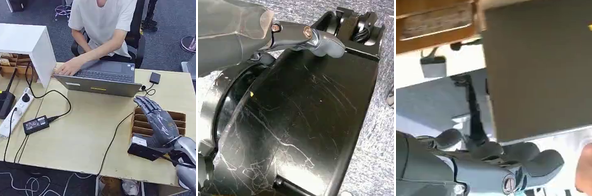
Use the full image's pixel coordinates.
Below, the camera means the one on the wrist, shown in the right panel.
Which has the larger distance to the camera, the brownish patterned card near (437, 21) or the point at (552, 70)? point at (552, 70)
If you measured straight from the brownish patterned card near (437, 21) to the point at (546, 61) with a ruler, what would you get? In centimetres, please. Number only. 15.1
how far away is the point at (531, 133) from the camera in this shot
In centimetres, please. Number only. 25.2
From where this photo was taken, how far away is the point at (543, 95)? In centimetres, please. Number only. 28.0
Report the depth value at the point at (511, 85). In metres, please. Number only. 0.298
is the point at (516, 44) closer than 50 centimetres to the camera yes
